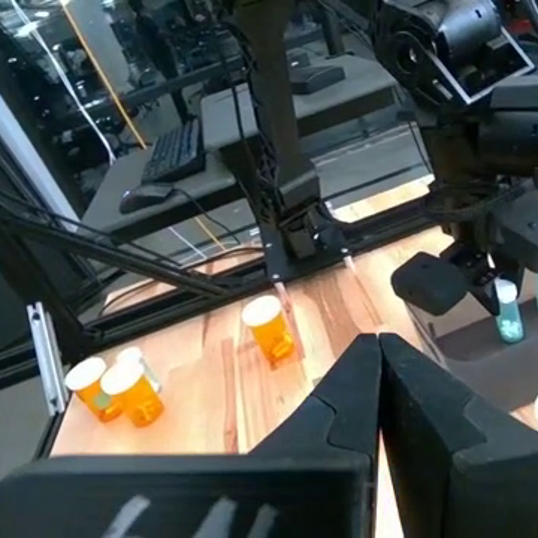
fingertip-to-bottle at pixel <508, 320> lateral offset (centimetres; use signs: + is left):
-15.2
tool tip to the bottle at pixel <508, 320> along axis (centimetres):
32.3
